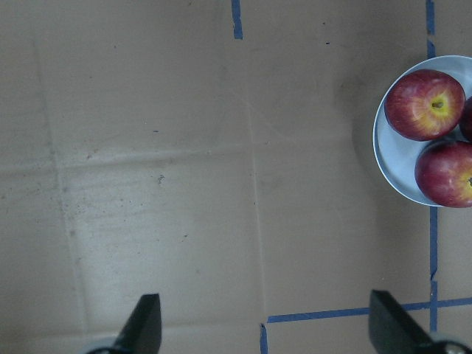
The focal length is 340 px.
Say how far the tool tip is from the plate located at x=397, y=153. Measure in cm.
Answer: 34.1 cm away.
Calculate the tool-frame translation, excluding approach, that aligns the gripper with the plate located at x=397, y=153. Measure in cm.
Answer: It's 18.9 cm to the right and 6.3 cm up.
